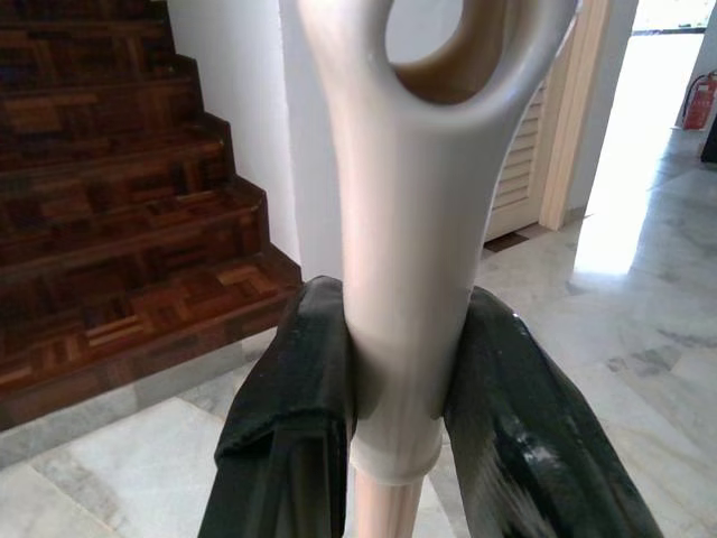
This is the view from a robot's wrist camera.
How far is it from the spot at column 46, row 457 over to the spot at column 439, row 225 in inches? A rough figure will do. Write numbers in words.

forty-eight inches

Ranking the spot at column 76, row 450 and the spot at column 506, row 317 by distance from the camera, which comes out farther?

the spot at column 76, row 450

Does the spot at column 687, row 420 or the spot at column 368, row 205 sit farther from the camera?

the spot at column 687, row 420

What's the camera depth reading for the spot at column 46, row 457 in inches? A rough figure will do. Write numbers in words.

thirty-nine inches

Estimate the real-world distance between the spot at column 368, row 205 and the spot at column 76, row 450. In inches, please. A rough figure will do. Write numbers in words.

forty-seven inches

